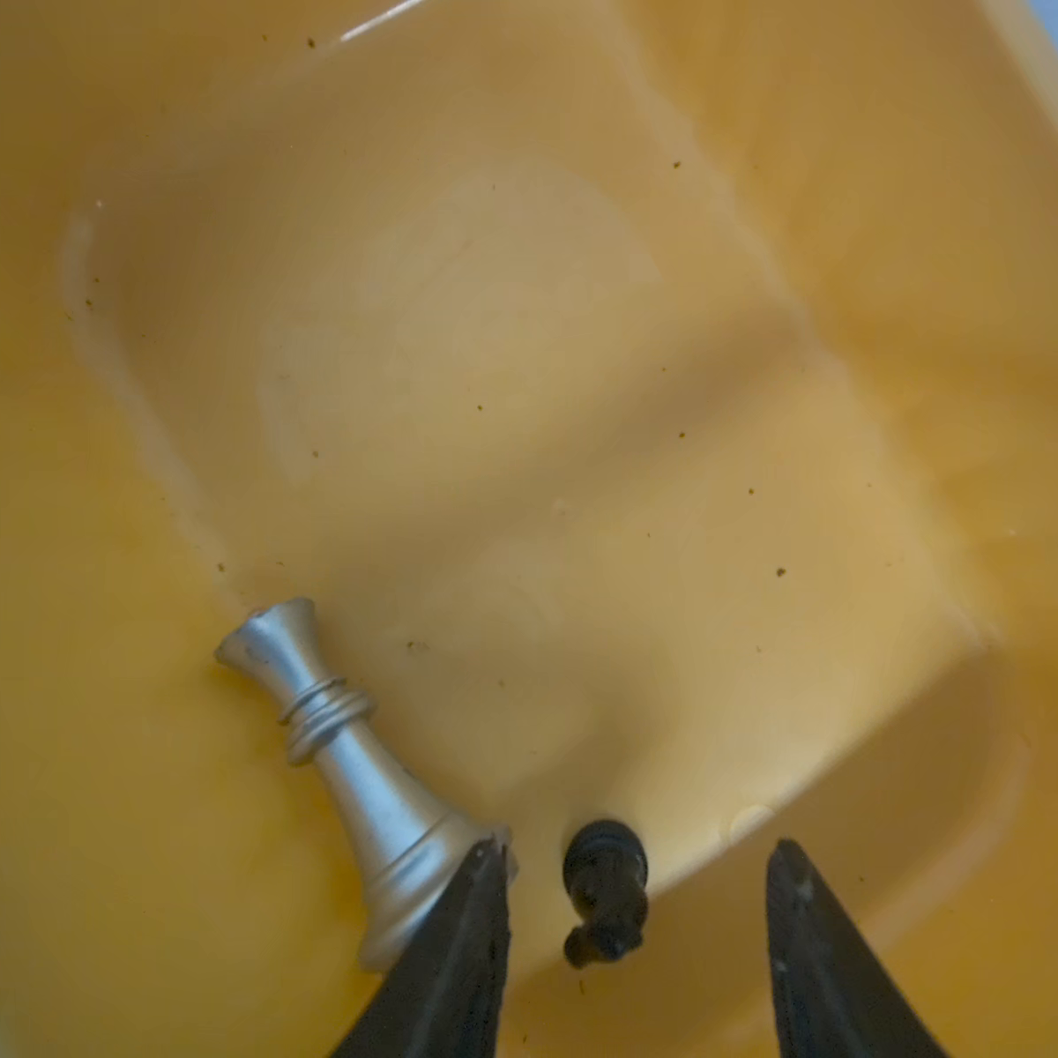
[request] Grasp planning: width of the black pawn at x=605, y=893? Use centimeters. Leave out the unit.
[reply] 1.5
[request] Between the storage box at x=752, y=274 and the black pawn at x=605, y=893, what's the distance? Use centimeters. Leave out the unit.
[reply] 12.0
